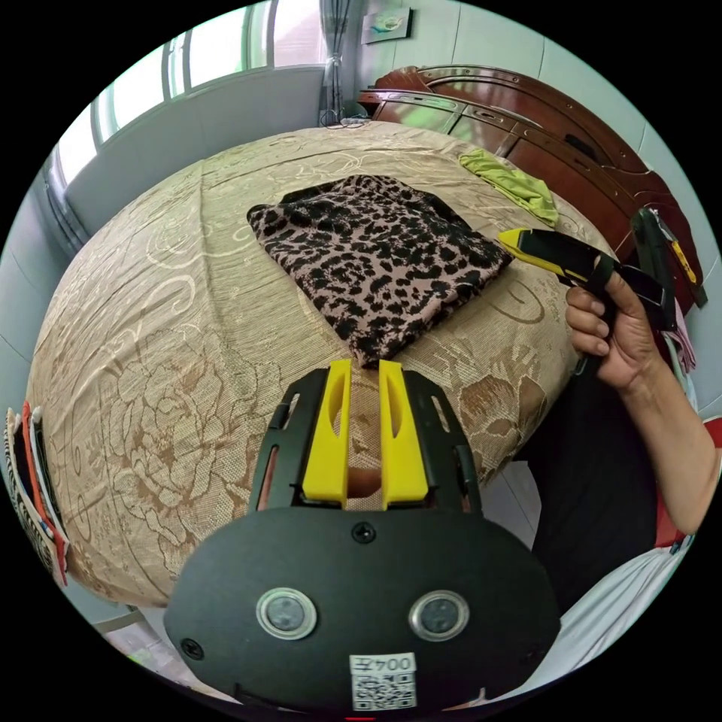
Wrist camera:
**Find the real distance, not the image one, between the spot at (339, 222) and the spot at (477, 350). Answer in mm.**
299 mm

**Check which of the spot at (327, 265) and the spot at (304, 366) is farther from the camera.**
the spot at (327, 265)

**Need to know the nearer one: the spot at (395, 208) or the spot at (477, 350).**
the spot at (477, 350)

